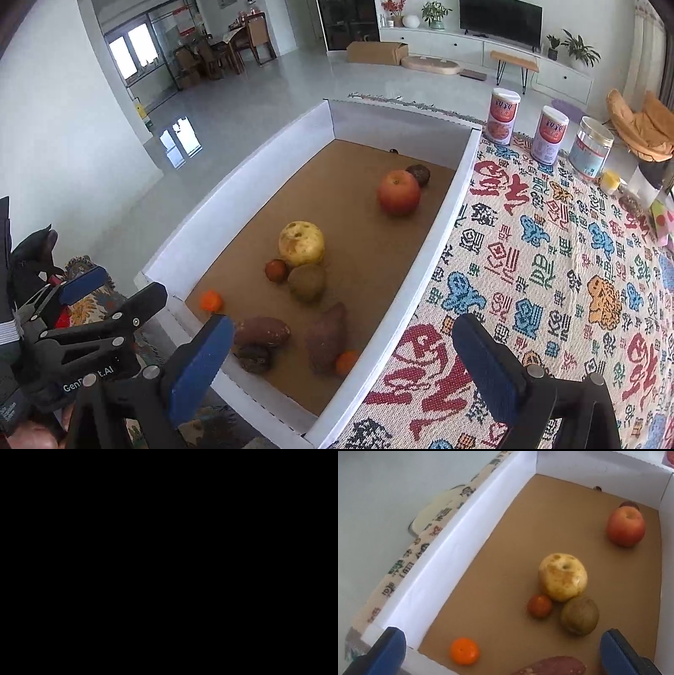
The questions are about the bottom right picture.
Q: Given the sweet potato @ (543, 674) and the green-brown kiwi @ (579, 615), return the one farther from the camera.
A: The green-brown kiwi.
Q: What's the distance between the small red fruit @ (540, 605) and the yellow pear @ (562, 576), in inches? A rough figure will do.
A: 2 in.
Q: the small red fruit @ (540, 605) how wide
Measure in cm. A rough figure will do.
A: 3 cm.
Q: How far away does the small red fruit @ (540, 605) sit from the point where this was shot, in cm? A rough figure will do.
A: 30 cm.
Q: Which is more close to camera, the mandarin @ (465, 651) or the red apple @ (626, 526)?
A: The mandarin.
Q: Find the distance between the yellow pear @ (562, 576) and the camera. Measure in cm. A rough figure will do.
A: 29 cm.
